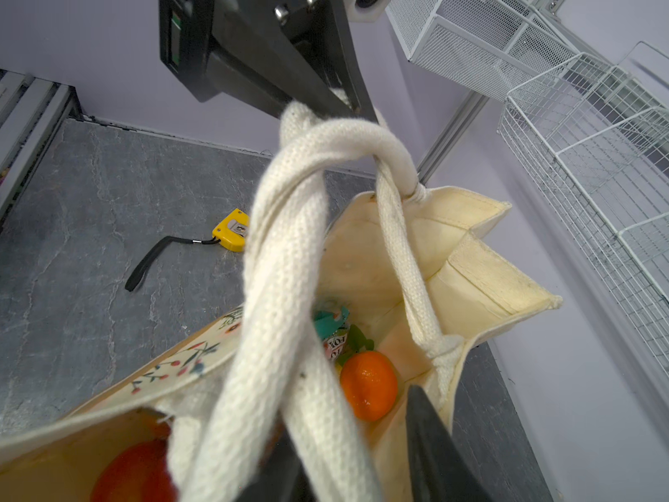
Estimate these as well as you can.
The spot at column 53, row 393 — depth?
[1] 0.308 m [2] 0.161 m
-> 1
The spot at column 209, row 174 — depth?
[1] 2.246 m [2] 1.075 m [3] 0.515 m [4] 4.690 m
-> 3
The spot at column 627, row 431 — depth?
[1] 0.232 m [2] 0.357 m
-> 2
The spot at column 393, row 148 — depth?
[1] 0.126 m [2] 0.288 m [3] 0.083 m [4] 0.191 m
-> 1
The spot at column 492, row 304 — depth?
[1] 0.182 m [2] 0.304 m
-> 1
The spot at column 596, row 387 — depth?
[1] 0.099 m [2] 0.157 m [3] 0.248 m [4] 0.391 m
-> 4
